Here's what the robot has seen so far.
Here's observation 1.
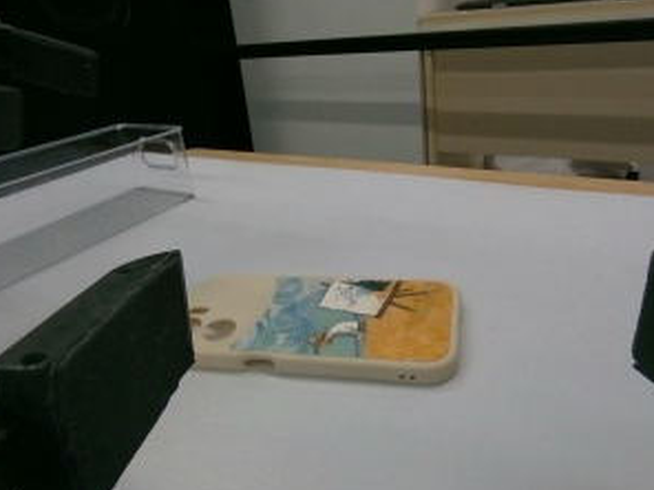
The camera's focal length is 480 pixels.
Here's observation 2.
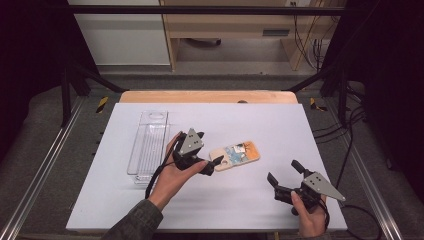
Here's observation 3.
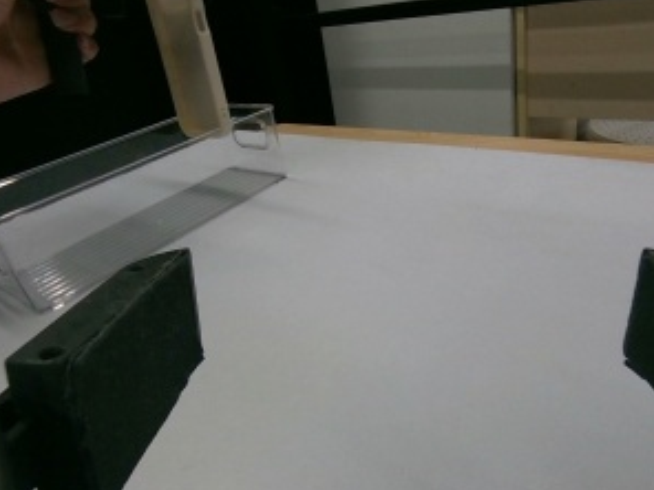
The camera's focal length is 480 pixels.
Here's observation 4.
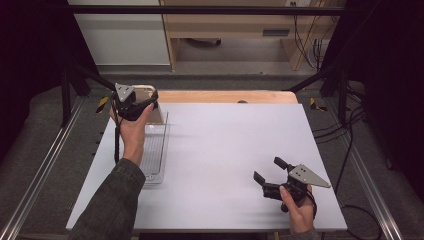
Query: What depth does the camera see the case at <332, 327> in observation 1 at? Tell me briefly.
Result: Roughly 257mm from the viewpoint.
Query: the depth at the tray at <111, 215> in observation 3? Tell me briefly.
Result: Around 375mm.
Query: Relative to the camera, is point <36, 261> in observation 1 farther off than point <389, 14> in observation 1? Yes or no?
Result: no
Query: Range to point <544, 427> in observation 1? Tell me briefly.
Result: 193mm, roughly.
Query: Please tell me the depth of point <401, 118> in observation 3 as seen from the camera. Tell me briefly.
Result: Close to 1751mm.
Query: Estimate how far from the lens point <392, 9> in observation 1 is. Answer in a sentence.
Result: The camera is 1442mm from point <392, 9> in observation 1.
